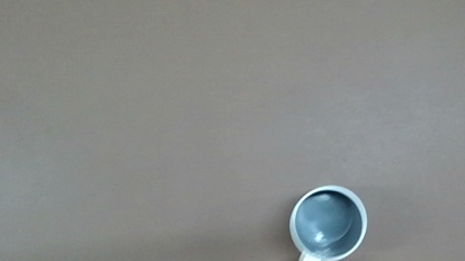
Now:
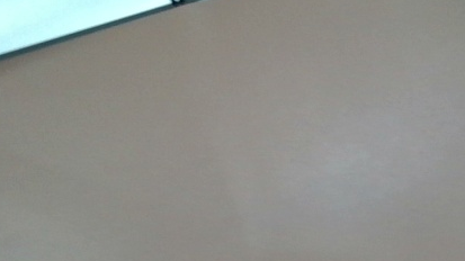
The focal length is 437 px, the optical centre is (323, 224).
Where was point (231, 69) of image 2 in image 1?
[196, 3]
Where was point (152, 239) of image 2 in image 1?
[73, 170]
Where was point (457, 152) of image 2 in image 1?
[420, 152]
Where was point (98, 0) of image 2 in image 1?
out of view
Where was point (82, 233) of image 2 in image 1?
out of view
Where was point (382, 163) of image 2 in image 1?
[337, 145]
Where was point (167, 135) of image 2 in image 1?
[111, 61]
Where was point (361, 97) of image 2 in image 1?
[331, 68]
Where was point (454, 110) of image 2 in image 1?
[427, 106]
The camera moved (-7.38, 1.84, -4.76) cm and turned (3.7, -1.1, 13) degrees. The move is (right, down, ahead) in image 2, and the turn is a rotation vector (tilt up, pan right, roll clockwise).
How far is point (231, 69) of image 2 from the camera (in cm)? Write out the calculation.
Same point in image 1: (196, 3)
Lens distortion: small
Corrected for the turn = (196, 3) rotated by (-3.7, 1.1, -13) degrees = (167, 70)
Disparity in x = 167 − 231 = -64 px
Pixels from centre = 167 − 323 = -156 px
Depth = (focal length × move right − pixels from centre × move ahead) ÷ disparity = (437 × (-7.38) − (-156) × (-4.76)) ÷ (-64) = (-3225.06 − 742.56) ÷ (-64) = -3967.62 ÷ (-64) = 62.0 cm
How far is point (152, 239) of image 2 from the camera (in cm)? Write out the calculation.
Same point in image 1: (73, 170)
Lens distortion: small
Corrected for the turn = (73, 170) rotated by (-3.7, 1.1, -13) degrees = (82, 254)
Disparity in x = 82 − 152 = -70 px
Pixels from centre = 82 − 323 = -241 px
Depth = (focal length × move right − pixels from centre × move ahead) ÷ disparity = (437 × (-7.38) − (-241) × (-4.76)) ÷ (-70) = (-3225.06 − 1147.16) ÷ (-70) = -4372.22 ÷ (-70) = 62.5 cm
